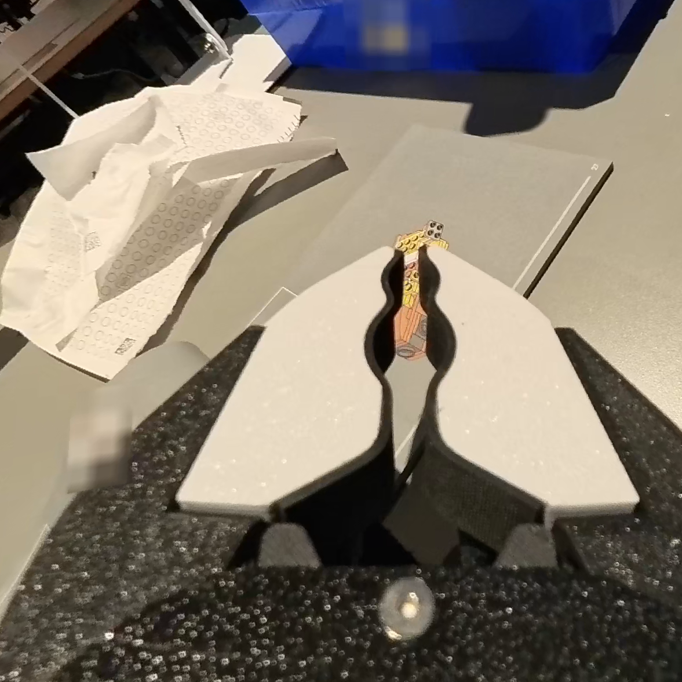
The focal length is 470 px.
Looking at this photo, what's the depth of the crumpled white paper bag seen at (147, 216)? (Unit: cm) 29.2 centimeters
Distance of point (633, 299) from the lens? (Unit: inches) 6.4 inches
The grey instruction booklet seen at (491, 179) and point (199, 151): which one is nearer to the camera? the grey instruction booklet seen at (491, 179)
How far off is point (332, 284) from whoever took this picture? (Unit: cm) 11.0 centimeters
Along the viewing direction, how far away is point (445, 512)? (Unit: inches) 3.0 inches
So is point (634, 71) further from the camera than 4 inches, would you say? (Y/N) Y
